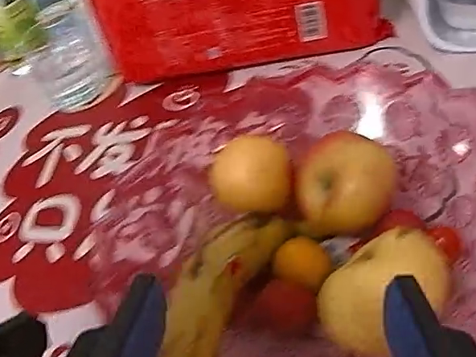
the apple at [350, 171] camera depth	11 inches
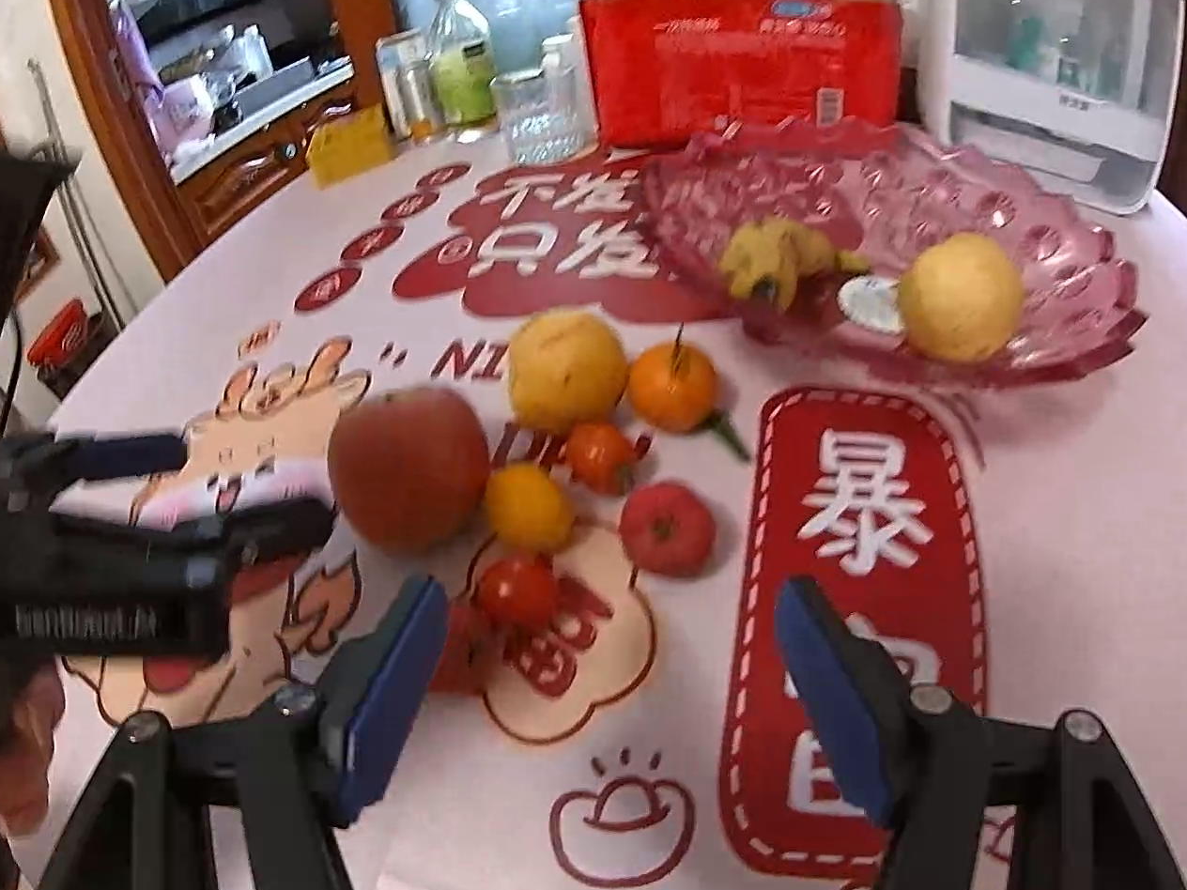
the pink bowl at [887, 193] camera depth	13 inches
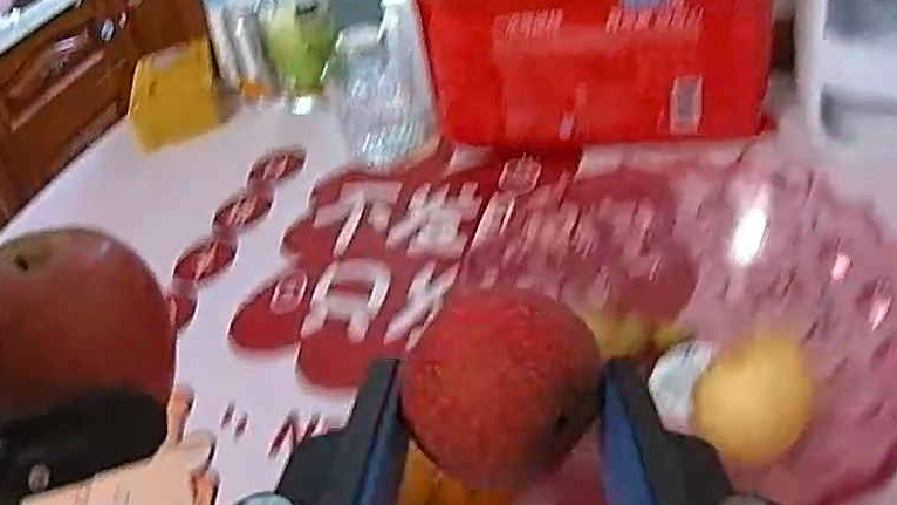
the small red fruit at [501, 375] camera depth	4 inches
